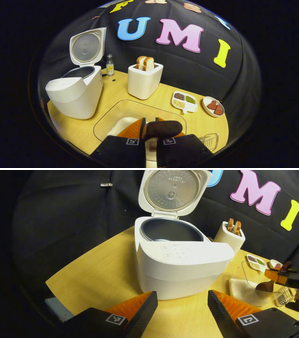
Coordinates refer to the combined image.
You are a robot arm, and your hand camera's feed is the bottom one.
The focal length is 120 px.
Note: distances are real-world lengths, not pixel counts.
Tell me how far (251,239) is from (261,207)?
0.899 feet

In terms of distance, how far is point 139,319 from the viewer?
9.2 cm

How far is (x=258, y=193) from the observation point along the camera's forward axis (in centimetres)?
37.9

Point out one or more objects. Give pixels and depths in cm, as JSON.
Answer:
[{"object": "rice cooker", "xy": [180, 263], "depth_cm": 18.4}]

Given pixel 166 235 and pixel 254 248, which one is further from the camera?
pixel 254 248

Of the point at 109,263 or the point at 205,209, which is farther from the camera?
the point at 205,209

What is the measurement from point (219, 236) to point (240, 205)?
349mm

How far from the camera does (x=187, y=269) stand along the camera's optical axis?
19.4 centimetres

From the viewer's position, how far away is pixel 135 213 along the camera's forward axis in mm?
834

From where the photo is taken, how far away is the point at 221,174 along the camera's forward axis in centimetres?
44.0

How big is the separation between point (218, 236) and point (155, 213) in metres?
0.308

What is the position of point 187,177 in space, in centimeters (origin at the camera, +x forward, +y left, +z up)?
(29.1, -10.9, 29.1)

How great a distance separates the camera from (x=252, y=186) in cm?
37.4

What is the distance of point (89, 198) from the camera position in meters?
0.651

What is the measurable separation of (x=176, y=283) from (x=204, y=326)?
0.560 ft

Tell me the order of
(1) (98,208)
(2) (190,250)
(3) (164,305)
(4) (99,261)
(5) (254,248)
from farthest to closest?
1. (1) (98,208)
2. (5) (254,248)
3. (4) (99,261)
4. (3) (164,305)
5. (2) (190,250)

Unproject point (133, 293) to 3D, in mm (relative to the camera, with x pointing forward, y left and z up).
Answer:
(315, 50, -126)

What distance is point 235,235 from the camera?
0.380m
